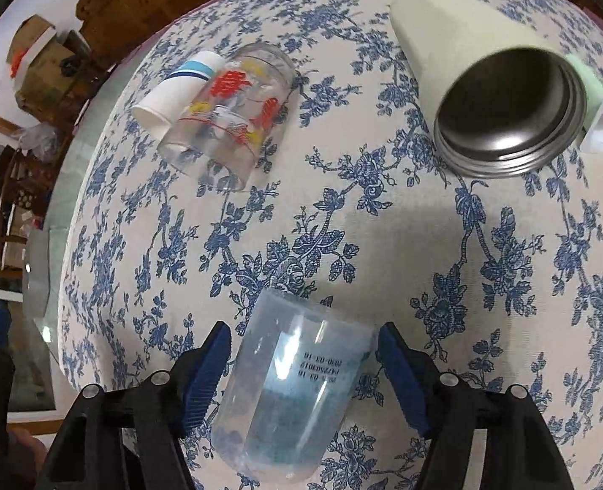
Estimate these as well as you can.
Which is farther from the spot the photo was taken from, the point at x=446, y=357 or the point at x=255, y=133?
point at x=255, y=133
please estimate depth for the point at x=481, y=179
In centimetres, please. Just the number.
12
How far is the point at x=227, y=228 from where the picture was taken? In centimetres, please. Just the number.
18
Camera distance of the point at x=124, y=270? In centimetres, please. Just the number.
22
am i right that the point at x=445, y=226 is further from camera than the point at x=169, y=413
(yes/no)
yes
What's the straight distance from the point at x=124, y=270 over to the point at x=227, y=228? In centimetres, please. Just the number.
14
